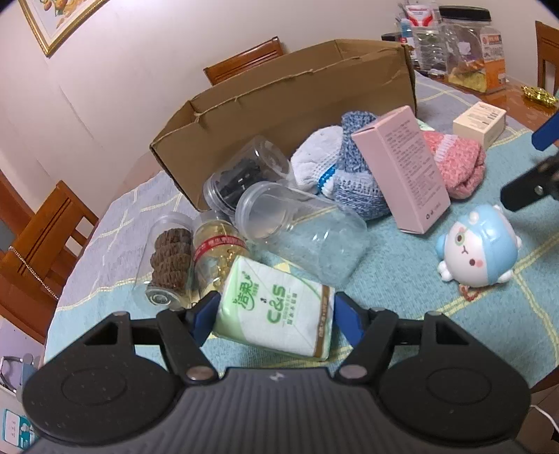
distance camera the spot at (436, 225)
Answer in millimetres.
167 mm
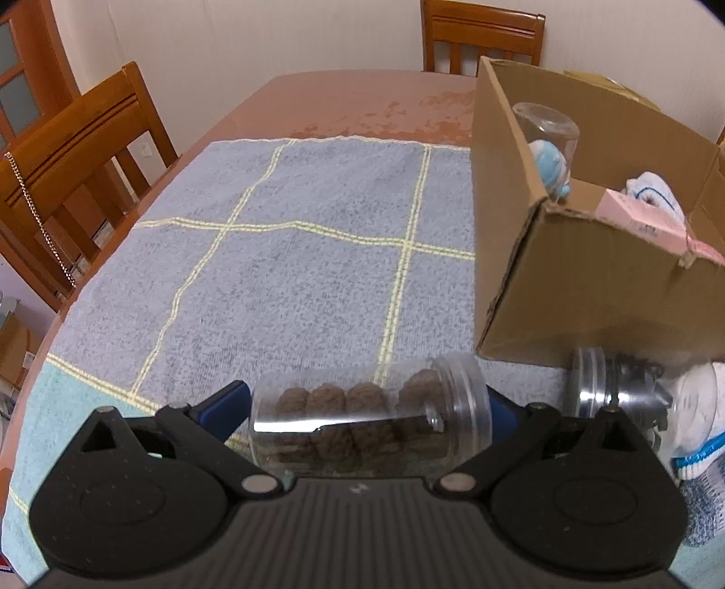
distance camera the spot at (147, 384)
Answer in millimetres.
175 mm
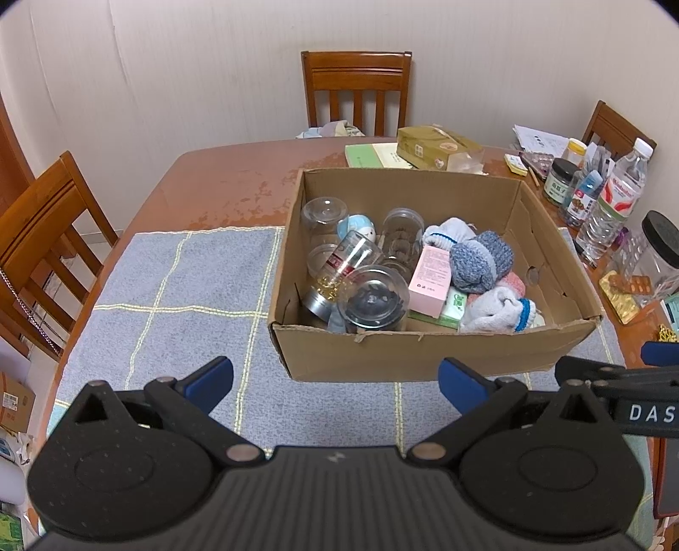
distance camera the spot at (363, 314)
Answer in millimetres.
215 mm
